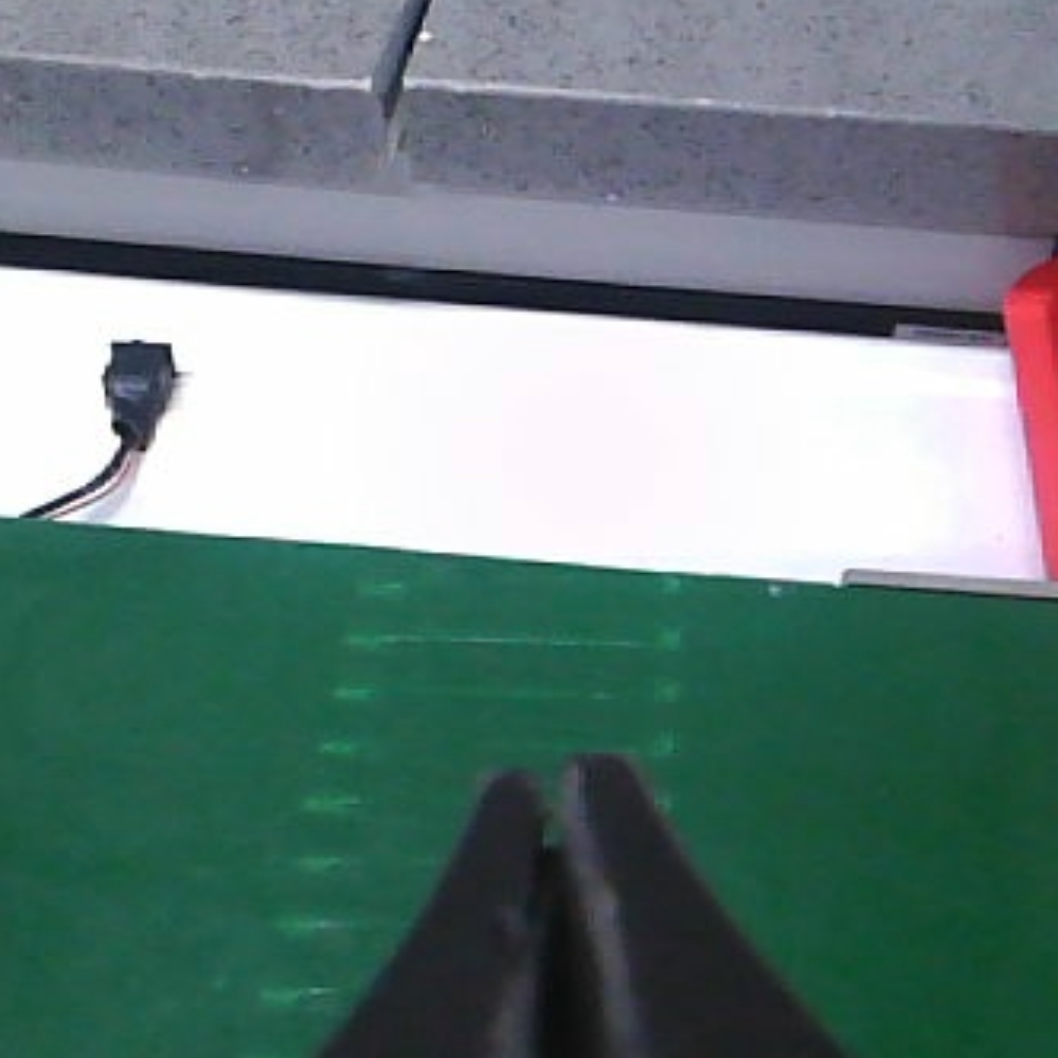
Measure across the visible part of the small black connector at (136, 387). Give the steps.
Actual size: about 3.2 cm
Endpoints: (124, 435), (149, 344)
Size in the image = sqrt((149 - 124)^2 + (435 - 344)^2) = 94 px
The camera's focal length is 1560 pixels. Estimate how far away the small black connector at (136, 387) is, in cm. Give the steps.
Depth = focal length * actual size / size in the image = 1560 * 3.2 / 94 = 53.1 cm
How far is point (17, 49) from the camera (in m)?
0.505
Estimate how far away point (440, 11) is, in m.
0.522
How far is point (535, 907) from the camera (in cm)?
9.3
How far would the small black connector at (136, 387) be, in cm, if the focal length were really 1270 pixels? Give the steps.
Depth = focal length * actual size / size in the image = 1270 * 3.2 / 94 = 43.2 cm
